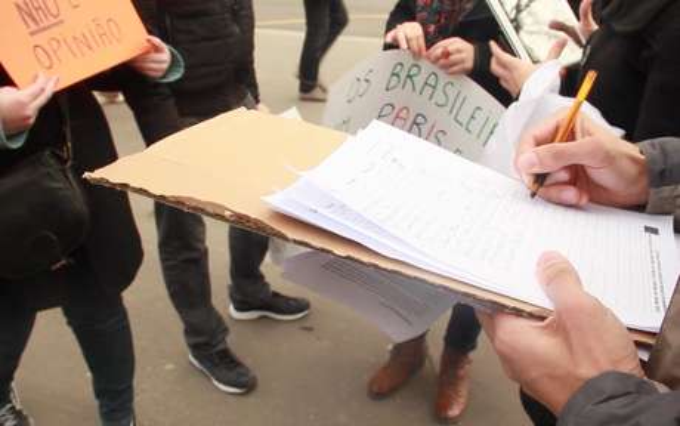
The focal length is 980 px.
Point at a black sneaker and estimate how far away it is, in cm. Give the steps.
Location: (272, 308)
Endpoints: (229, 311), (308, 306)
Apparent span = sqrt((308 - 229)^2 + (311 - 306)^2) = 79 px
Physical span ≈ 27.5 cm
Distance = focal length * physical span / apparent span = 980 * 27.5 / 79 = 341.1 cm
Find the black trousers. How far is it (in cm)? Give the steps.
Location: (195, 271)
Endpoints: (184, 117), (222, 348)
Apparent span = sqrt((222 - 184)^2 + (348 - 117)^2) = 234 px
Physical span ≈ 70.2 cm
Distance = focal length * physical span / apparent span = 980 * 70.2 / 234 = 294.0 cm
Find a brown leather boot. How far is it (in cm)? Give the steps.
Location: (398, 367)
Endpoints: (371, 397), (425, 337)
Apparent span = sqrt((425 - 371)^2 + (397 - 337)^2) = 81 px
Physical span ≈ 25.1 cm
Distance = focal length * physical span / apparent span = 980 * 25.1 / 81 = 303.7 cm
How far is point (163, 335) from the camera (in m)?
3.33
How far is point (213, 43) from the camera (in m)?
2.65
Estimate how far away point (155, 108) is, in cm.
251.0
